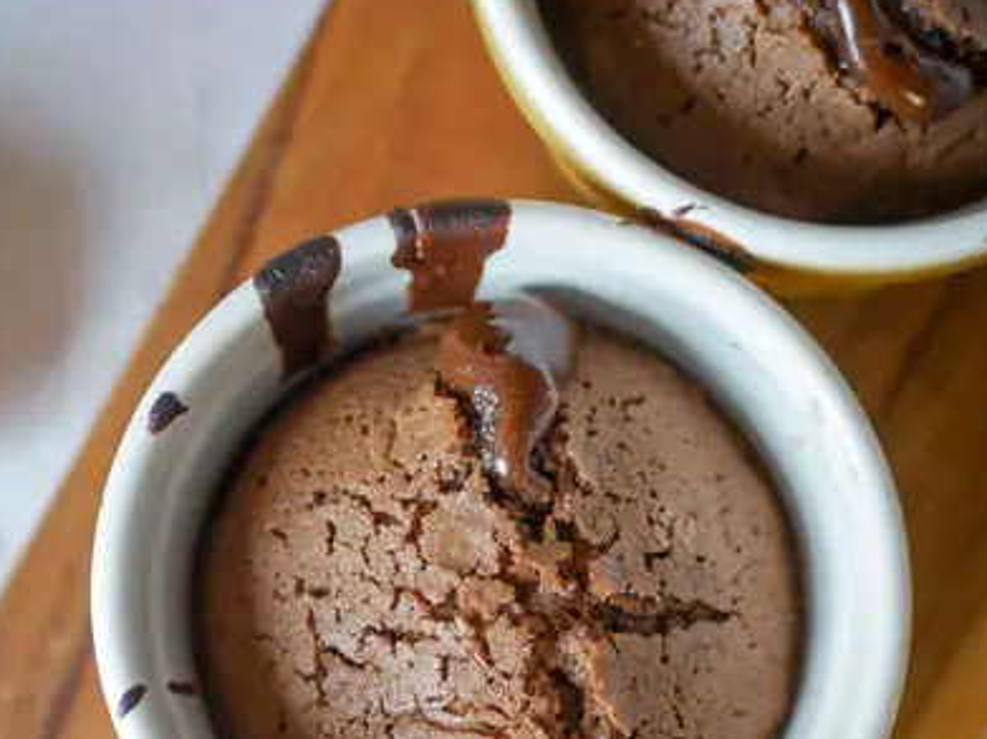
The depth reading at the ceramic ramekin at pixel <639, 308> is 12 inches.
